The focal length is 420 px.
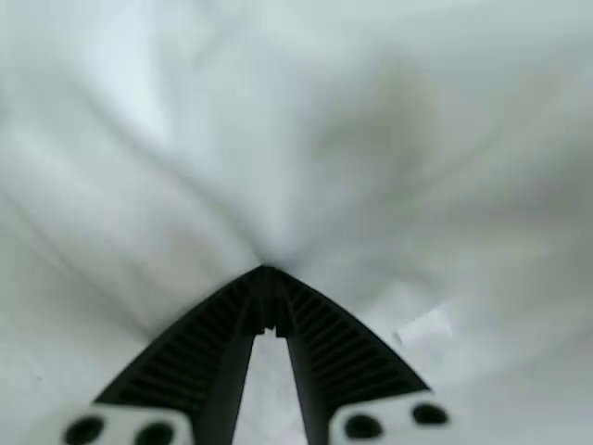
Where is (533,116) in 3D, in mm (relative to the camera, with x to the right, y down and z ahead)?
(66, -30, 117)

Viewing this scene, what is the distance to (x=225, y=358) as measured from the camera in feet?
0.310

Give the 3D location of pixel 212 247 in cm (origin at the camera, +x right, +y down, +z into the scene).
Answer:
(-2.6, 0.7, 13.1)

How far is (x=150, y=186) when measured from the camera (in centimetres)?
12.4

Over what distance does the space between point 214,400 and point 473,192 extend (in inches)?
3.66

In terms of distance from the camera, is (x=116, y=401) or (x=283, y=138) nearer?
(x=116, y=401)

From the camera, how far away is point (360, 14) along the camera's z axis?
0.107 m

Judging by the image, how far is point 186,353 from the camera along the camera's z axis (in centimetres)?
9.4

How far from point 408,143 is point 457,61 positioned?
0.024 m

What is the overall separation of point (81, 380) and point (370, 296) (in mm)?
96

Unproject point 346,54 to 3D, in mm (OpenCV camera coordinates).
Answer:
(13, -45, 111)

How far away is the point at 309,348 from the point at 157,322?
0.201ft

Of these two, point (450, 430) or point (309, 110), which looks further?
point (309, 110)

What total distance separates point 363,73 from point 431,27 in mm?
20

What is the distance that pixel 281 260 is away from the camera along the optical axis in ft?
0.446

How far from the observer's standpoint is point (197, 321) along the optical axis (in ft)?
0.342

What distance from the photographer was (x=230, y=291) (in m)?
0.118

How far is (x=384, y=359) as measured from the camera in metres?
0.092

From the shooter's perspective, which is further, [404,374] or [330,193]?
[330,193]

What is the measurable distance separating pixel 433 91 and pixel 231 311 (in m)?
0.081

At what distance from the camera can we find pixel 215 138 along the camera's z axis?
0.391ft
